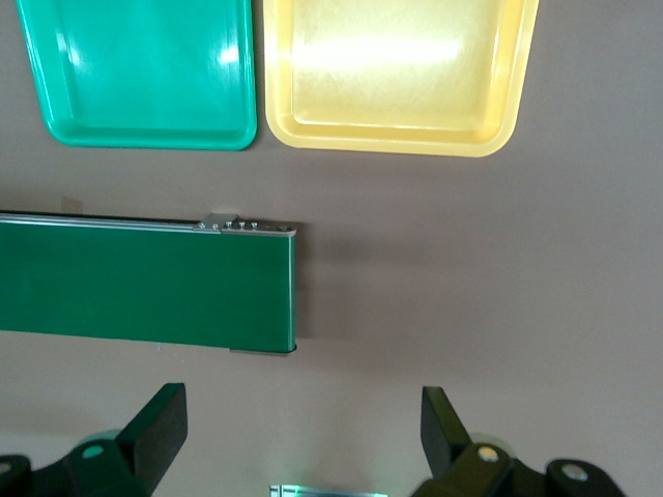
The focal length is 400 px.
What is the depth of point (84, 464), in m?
0.100
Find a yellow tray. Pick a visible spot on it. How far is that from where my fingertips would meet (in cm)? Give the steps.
Where the fingertips would meet: pixel (307, 396), depth: about 16.4 cm
Yellow tray: pixel (410, 77), depth: about 43.3 cm
Forward = object depth - fingertip depth = 43.3 - 16.4 = 26.9 cm
Right of the fingertips: about 9.4 cm
Down from the fingertips: about -24.7 cm
Straight-line distance = sqrt(forward^2 + right^2 + down^2) = sqrt(26.9^2 + 9.4^2 + (-24.7)^2) = 37.7 cm
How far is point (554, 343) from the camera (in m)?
0.529
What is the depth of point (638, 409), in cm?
55.4
